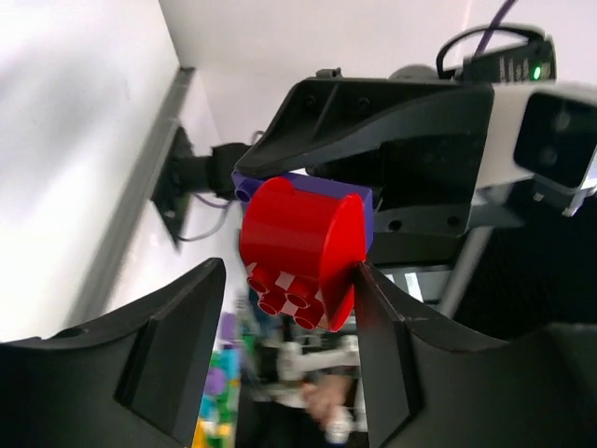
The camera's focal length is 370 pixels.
Input: Compute the norm of the vector from pixel [576, 198] to pixel [323, 170]. In inches, please. No need to be exact. Write numbers in words.
Output: Five inches
Input: Tell me which of pixel [58, 44] and pixel [405, 116] sits nearer to the lens.
Output: Pixel [405, 116]
Input: Can you tell how far pixel [576, 198] is from the camera (inches)? No need to be exact. Write numbers in words.
Output: Seven inches
Input: Straight-line distance, pixel [478, 119] to pixel [183, 328] (inches)? No need to be exact. Write numbers in words.
Output: Six inches
